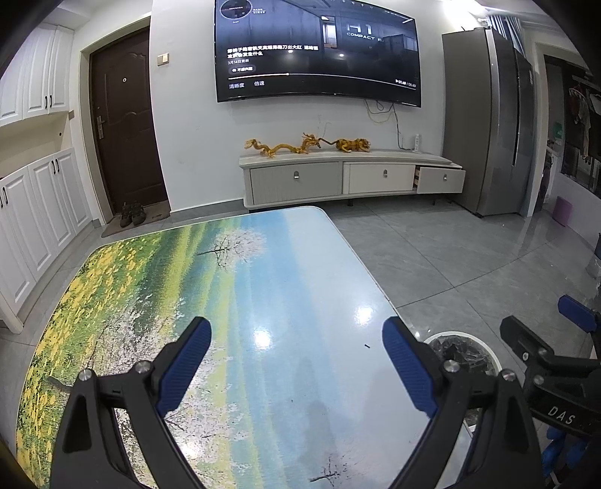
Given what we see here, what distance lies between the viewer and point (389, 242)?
1.246 meters

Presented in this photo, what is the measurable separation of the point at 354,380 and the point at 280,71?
159.9 centimetres

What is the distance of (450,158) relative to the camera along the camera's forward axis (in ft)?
5.476

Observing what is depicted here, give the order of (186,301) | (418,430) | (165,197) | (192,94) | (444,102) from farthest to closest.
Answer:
1. (165,197)
2. (444,102)
3. (192,94)
4. (186,301)
5. (418,430)

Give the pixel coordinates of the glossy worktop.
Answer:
[240, 301]

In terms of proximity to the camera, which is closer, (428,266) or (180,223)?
(428,266)

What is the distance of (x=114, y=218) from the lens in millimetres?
1885

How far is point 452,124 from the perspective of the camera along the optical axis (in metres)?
1.516

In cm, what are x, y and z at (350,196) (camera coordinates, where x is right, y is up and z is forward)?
(35.9, 39.0, 151.5)

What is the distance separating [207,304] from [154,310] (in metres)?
0.082

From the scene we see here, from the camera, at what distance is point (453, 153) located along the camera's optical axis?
5.311ft

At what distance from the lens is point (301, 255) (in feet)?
1.172

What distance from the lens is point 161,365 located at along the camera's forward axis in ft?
0.221

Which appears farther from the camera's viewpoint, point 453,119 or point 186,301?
point 453,119

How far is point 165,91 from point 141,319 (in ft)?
5.239

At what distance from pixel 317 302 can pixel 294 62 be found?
1.539 m

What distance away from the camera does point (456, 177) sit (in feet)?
5.010

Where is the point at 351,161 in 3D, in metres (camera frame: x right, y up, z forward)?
(0.347, 0.594, 1.377)
